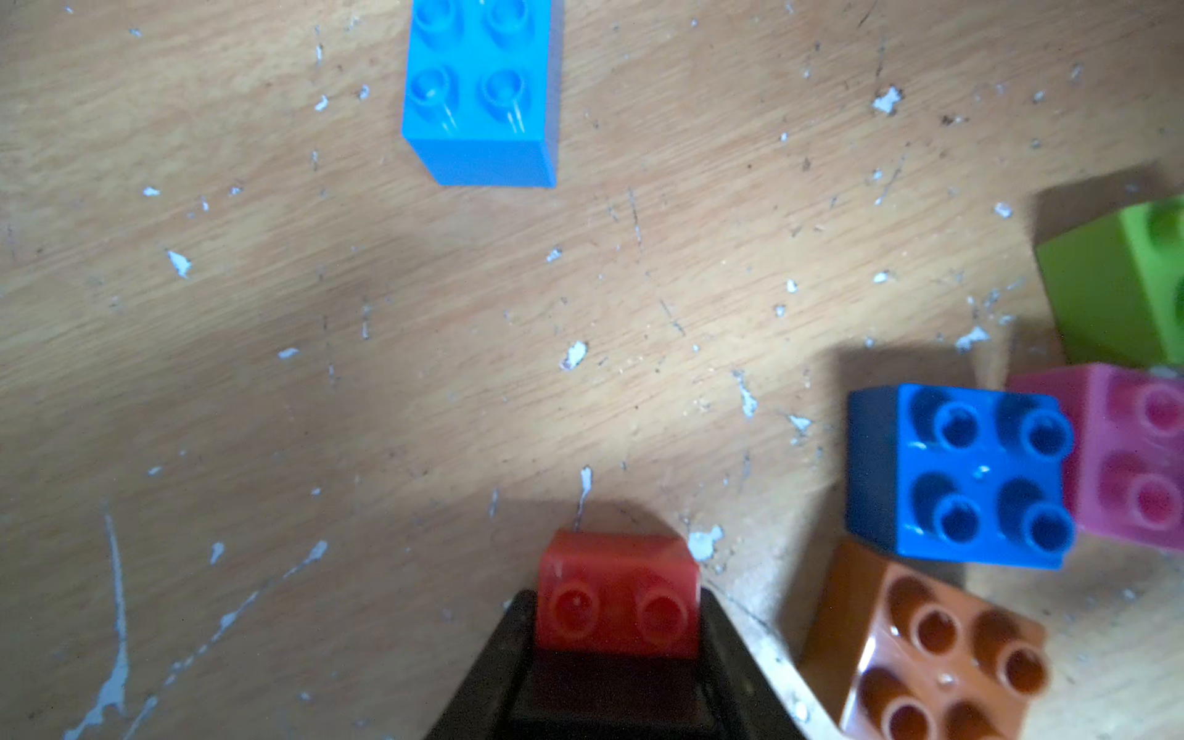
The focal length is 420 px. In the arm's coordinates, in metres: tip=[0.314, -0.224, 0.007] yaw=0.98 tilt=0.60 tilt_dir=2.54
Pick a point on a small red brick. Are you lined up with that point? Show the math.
Small red brick: pixel (618, 577)
Where the gripper would land if lowered vertically: (605, 608)
Offset right in the picture ≈ 0.003 m
Offset up in the picture ≈ 0.012 m
Picture right, in the arm's axes = (cos(yaw), sin(yaw)) = (cos(0.98), sin(0.98)) = (0.557, 0.830)
Picture up, in the arm's axes = (-sin(yaw), cos(yaw)) = (-0.830, 0.557)
Move = offset right × picture right + offset up × picture up = 0.003 × (0.557, 0.830) + 0.012 × (-0.830, 0.557) = (-0.008, 0.009) m
Goal = tip + move = (0.314, -0.224) + (-0.008, 0.009) = (0.306, -0.215) m
Distance to move = √((-0.008)² + 0.009²) = 0.012 m
Lined up (within 0.02 m)? 0.012 < 0.02, so yes
